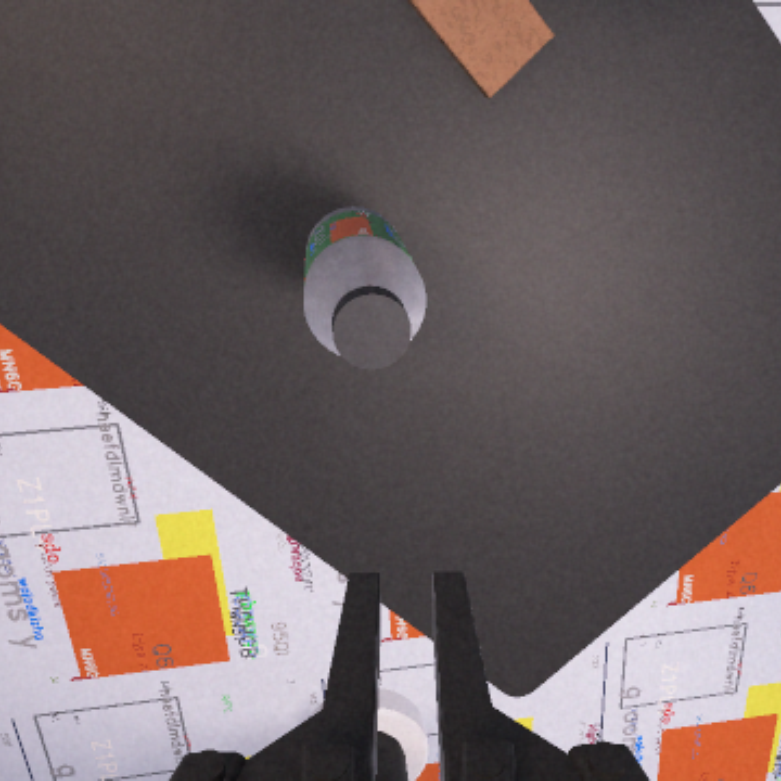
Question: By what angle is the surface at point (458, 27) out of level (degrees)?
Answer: 0

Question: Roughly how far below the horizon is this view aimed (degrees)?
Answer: 67

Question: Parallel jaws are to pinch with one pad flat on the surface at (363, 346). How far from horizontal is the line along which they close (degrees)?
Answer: 90

